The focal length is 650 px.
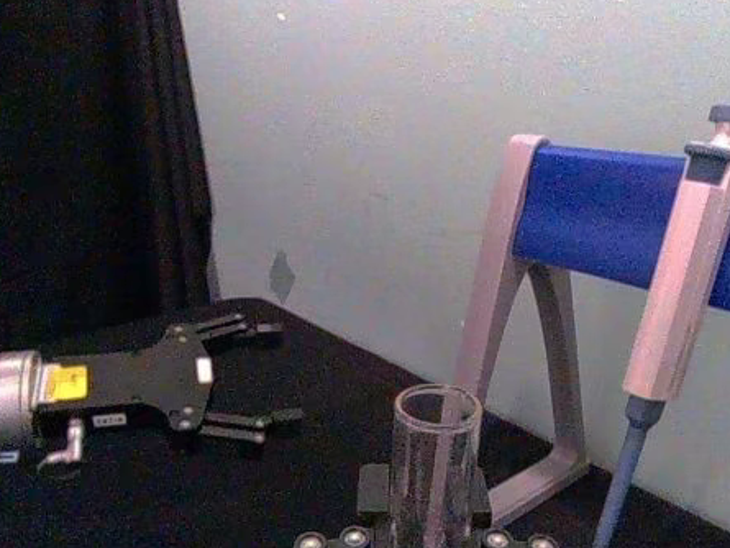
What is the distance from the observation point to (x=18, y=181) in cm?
89.0

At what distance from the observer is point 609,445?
51.0cm

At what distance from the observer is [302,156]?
782 millimetres

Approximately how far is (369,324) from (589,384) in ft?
0.97

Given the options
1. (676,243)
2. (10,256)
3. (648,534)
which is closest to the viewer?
(676,243)

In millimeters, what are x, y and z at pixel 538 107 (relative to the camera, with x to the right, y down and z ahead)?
(137, -130, 502)

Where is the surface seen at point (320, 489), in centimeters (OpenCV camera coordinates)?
(-3.4, 16.9, 50.4)

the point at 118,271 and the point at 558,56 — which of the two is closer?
the point at 558,56

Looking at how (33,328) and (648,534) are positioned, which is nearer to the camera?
(648,534)

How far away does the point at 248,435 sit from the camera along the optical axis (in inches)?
14.66

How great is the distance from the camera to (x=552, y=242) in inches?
14.55

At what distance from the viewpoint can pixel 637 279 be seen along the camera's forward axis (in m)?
0.33

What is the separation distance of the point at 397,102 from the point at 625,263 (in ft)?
1.16

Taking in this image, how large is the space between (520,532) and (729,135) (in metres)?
0.30

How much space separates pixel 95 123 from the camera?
94.2 centimetres

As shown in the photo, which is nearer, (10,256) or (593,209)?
(593,209)

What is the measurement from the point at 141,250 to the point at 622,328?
2.534 ft

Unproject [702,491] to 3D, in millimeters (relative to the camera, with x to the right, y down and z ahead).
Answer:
(245, 158, 455)

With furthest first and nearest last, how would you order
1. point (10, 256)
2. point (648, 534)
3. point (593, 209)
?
point (10, 256) > point (648, 534) > point (593, 209)

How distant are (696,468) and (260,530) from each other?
0.32 meters

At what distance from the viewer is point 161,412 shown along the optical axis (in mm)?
376

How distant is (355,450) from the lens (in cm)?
55.7

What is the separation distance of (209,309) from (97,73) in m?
0.37
